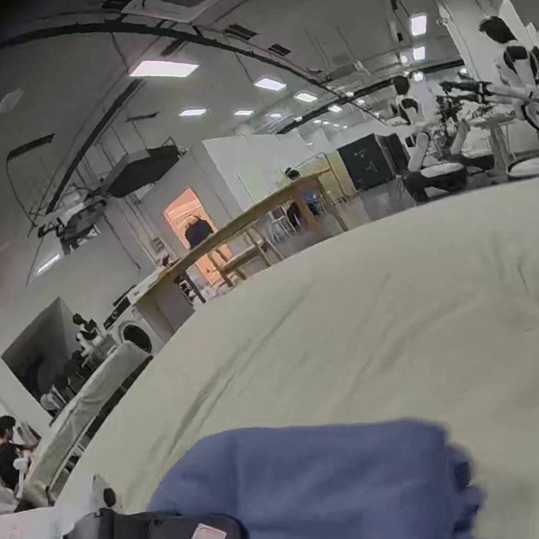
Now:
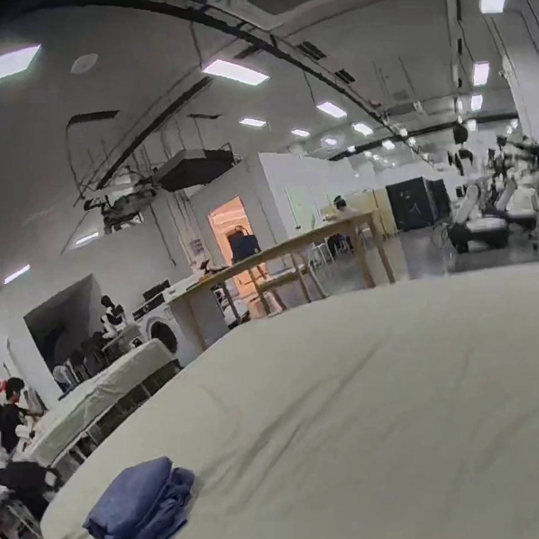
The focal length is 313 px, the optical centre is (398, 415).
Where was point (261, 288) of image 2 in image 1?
[224, 271]
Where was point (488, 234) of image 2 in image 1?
[445, 178]
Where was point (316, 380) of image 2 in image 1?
[254, 332]
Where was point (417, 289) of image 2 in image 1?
[363, 230]
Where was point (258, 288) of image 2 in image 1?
[222, 272]
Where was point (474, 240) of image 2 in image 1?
[431, 186]
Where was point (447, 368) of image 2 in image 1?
[368, 291]
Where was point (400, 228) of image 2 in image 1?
[359, 187]
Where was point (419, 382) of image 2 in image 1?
[341, 309]
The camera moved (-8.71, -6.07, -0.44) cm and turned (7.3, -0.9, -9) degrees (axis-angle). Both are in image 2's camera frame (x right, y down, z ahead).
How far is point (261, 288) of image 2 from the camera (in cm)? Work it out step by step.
In image 1: (224, 271)
Lens distortion: too large to triangulate
Depth by eye ≈ 288.1 cm
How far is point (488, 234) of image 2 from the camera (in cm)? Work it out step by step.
In image 1: (445, 178)
Lens distortion: too large to triangulate
Depth by eye ≈ 306.2 cm
